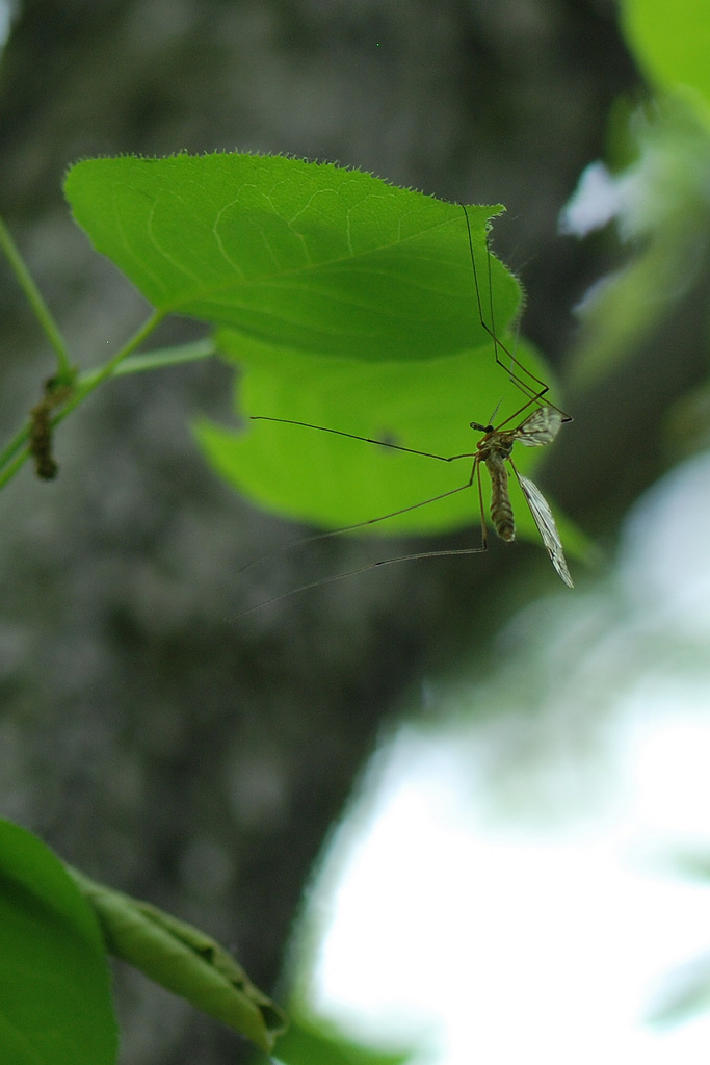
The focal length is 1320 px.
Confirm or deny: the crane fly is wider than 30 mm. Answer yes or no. yes
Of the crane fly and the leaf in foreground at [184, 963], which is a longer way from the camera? the crane fly
